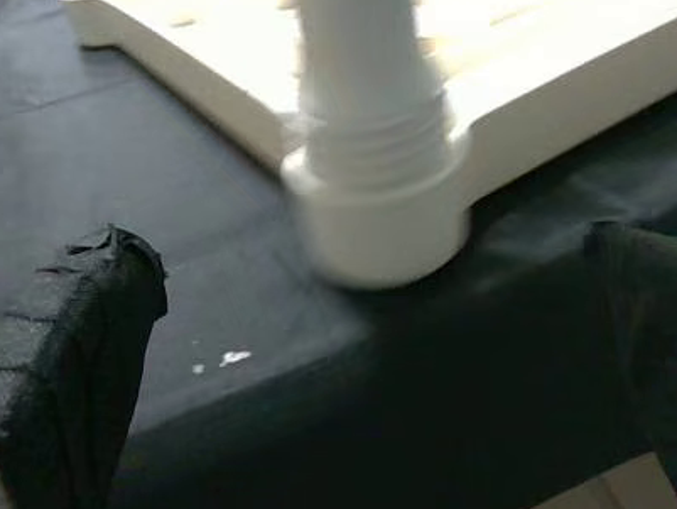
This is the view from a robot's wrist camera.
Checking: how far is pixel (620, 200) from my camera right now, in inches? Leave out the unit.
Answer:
8.4
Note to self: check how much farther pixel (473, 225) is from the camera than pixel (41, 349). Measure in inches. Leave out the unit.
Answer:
5.6
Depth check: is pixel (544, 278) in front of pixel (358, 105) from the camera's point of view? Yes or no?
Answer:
No
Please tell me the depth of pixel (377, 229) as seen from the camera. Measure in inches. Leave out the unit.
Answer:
7.1
